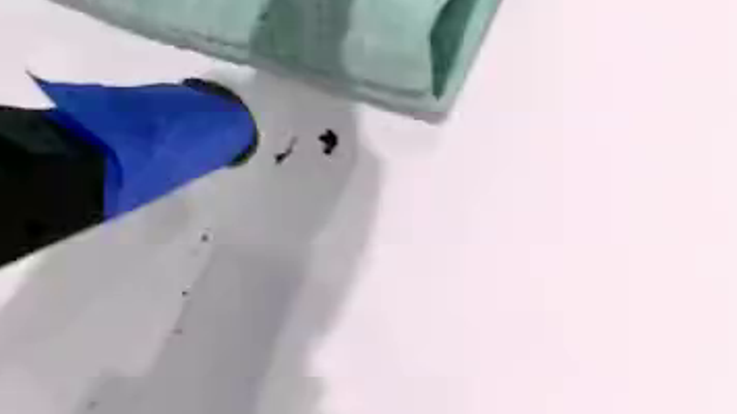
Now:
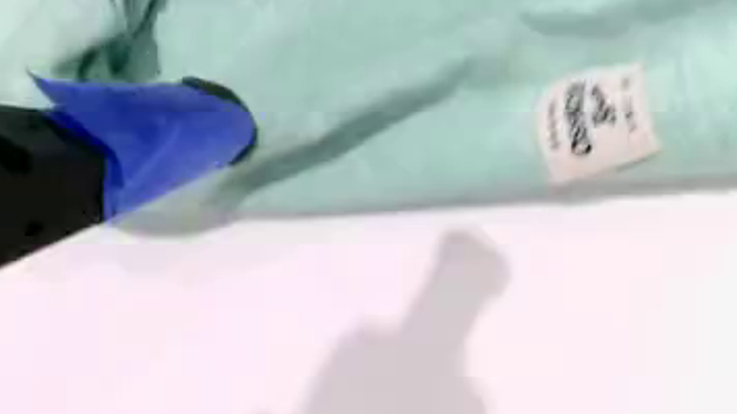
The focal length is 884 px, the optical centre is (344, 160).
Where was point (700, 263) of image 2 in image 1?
[626, 69]
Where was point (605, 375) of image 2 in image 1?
[476, 212]
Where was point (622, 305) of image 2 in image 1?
[514, 122]
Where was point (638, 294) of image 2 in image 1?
[538, 108]
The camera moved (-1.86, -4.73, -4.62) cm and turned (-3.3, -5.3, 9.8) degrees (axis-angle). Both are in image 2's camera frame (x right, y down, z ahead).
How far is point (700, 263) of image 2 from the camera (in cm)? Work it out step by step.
Match in image 1: (626, 69)
Lens distortion: too large to triangulate
Estimated depth ≈ 15.9 cm
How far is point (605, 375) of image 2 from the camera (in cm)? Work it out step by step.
Match in image 1: (476, 212)
Lens distortion: too large to triangulate
Estimated depth ≈ 16.6 cm
